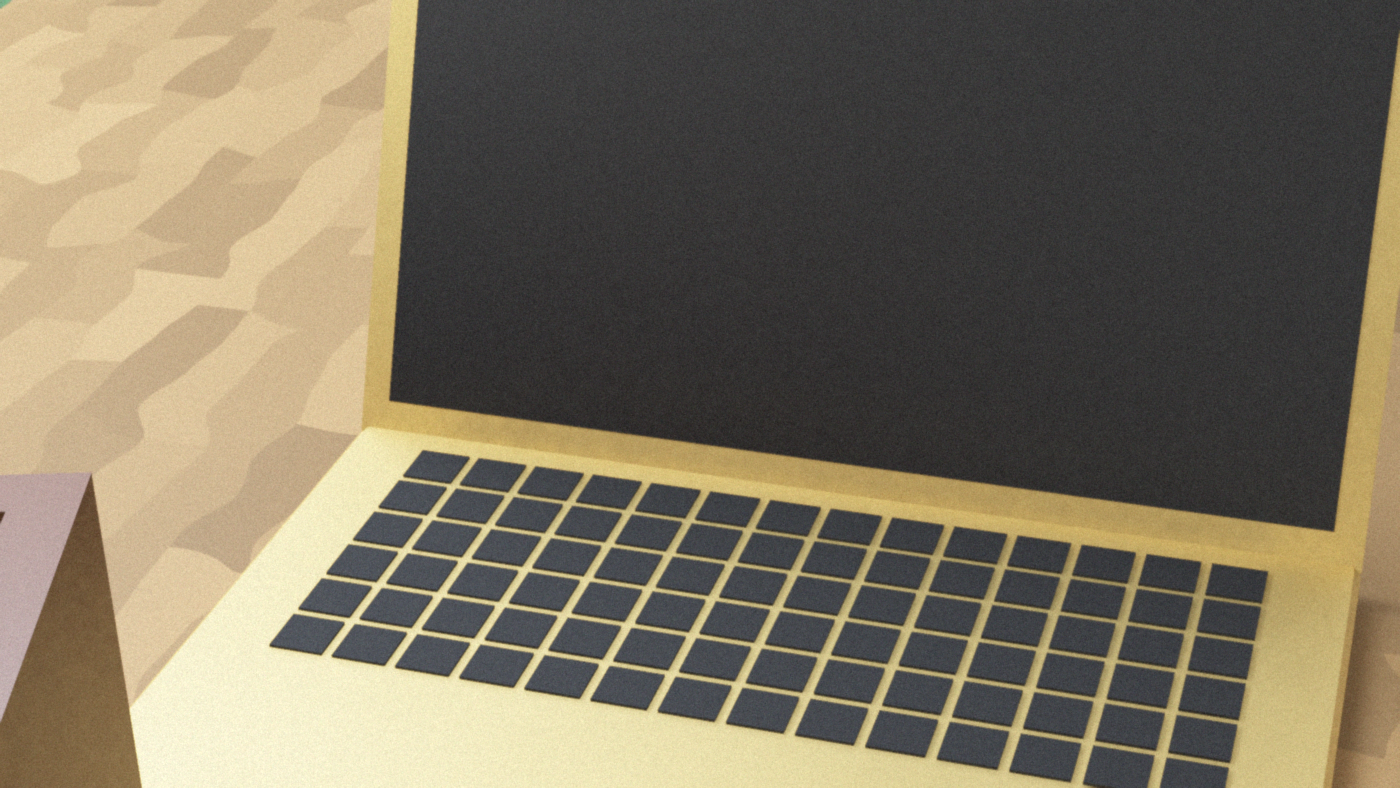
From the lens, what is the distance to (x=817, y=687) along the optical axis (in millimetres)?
675

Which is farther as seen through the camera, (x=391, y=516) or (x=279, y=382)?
(x=279, y=382)

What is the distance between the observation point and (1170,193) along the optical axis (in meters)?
0.72

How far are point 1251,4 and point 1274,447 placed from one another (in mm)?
127

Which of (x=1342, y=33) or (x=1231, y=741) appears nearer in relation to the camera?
(x=1231, y=741)

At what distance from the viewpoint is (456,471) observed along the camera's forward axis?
0.78 metres

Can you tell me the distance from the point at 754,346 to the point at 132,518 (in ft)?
0.66

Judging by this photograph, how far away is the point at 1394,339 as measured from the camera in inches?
34.23

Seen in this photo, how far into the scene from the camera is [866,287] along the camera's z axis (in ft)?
2.47

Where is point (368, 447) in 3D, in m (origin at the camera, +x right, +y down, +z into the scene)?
(-0.105, 0.017, 0.795)

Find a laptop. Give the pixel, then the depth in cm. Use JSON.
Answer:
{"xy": [838, 407], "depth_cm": 76.1}

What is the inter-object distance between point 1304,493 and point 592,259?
0.742 feet

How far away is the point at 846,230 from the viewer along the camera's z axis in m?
0.75

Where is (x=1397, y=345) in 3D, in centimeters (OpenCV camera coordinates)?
(24.1, -1.7, 86.6)

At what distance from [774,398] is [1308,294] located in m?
0.16

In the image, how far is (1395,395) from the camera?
32.87 inches

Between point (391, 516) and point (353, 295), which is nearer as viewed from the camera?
point (391, 516)

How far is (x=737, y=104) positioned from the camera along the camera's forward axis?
0.76 meters
